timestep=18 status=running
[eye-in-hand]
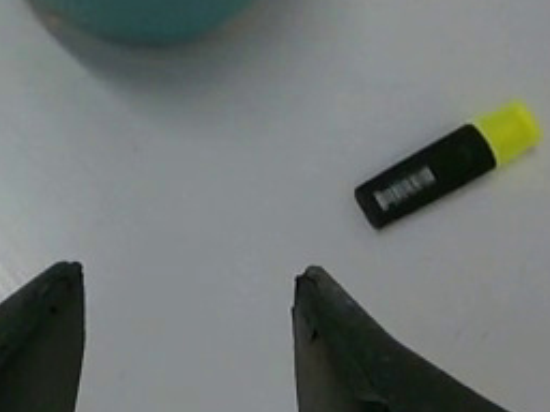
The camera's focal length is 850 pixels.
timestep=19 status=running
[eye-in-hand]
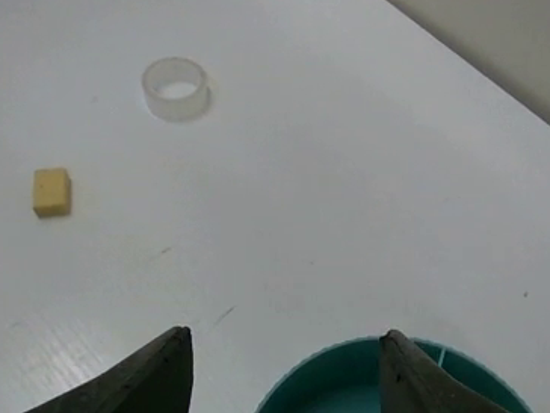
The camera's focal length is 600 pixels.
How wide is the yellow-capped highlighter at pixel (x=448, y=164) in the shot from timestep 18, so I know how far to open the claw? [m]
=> 0.027m
